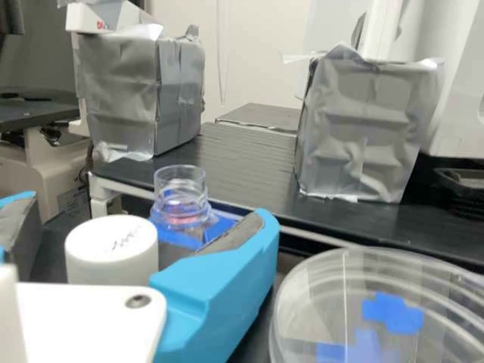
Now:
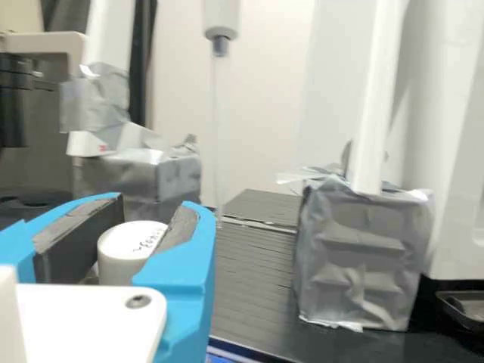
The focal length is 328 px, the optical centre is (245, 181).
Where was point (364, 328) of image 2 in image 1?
[359, 200]
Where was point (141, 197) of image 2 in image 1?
[143, 78]
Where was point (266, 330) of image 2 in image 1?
[268, 198]
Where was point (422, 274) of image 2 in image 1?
[421, 152]
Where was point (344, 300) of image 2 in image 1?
[343, 174]
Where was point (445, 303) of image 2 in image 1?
[442, 176]
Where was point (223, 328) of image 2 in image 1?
[227, 196]
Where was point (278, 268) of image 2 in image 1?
[280, 159]
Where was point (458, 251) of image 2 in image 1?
[461, 128]
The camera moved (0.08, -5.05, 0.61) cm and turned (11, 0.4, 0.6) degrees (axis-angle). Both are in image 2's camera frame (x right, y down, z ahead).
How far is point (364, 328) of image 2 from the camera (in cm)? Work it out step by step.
Same point in image 1: (359, 200)
Lens distortion: small
Corrected for the turn = (359, 200) rotated by (-11, -0.4, -0.6) degrees = (360, 263)
Shift in y = 263 - 328 = -65 px
Pixels from centre = 263 - 181 = 82 px
Depth = (focal length * move down - pixels from centre * move ahead) / shift = (328 * (-5.05) - 82 * 0.61) / (-65) = (-1656.4 - 50.02) / (-65) = -1706.42 / (-65) = 26.3 cm
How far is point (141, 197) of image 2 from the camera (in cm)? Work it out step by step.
Same point in image 1: (143, 78)
Lens distortion: small
Corrected for the turn = (143, 78) rotated by (-11, -0.4, -0.6) degrees = (144, 145)
Shift in y = 145 - 197 = -52 px
Pixels from centre = 145 - 181 = -36 px
Depth = (focal length * move down - pixels from centre * move ahead) / shift = (328 * (-5.05) - (-36) * 0.61) / (-52) = (-1656.4 - (-21.96)) / (-52) = -1634.44 / (-52) = 31.4 cm
